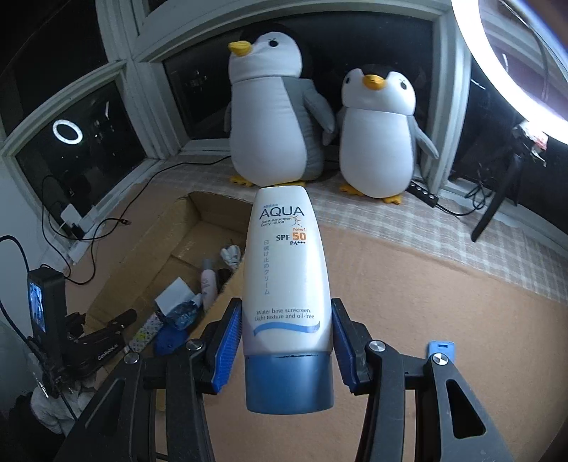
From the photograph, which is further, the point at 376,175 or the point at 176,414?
the point at 376,175

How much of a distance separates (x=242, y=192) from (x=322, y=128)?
0.182 m

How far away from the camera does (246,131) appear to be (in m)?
0.309

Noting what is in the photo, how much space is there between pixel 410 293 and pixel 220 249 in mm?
255

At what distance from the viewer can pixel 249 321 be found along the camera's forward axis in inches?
3.83

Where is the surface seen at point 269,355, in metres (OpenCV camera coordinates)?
(-0.007, 0.046, 0.086)

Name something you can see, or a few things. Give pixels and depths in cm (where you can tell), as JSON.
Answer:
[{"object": "tripod", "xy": [497, 198]}, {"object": "open cardboard box", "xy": [185, 227], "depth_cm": 32.3}, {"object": "blue cap", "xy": [289, 385], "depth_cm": 7.8}]

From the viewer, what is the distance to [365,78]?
201 mm

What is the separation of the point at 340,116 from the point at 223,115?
343 millimetres

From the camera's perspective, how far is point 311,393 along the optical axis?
0.252 feet

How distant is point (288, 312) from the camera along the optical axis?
9.3cm

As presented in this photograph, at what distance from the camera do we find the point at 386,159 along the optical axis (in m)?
0.262

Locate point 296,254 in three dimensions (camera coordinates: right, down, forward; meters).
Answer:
(0.005, 0.004, 0.108)

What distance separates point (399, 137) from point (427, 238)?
0.148m

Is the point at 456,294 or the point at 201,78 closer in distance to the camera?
the point at 456,294

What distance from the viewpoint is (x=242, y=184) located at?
0.405m

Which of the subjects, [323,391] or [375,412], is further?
[323,391]

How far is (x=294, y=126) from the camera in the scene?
0.959 ft
